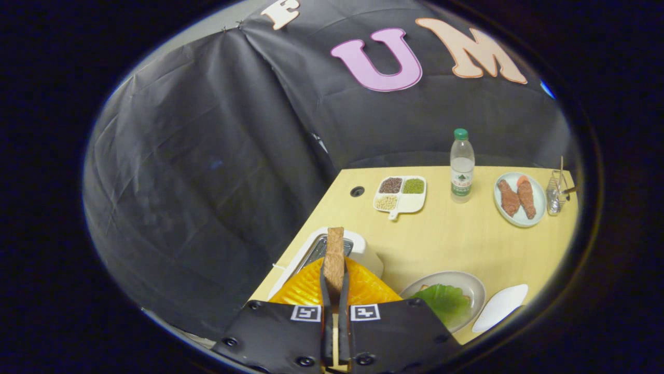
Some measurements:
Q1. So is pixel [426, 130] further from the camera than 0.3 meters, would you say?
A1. yes

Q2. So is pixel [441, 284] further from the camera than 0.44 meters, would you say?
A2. no

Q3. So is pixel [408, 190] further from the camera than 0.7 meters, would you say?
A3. no

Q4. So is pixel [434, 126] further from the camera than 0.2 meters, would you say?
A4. yes

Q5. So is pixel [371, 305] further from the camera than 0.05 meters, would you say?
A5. yes

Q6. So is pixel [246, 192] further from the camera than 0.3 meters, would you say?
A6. yes

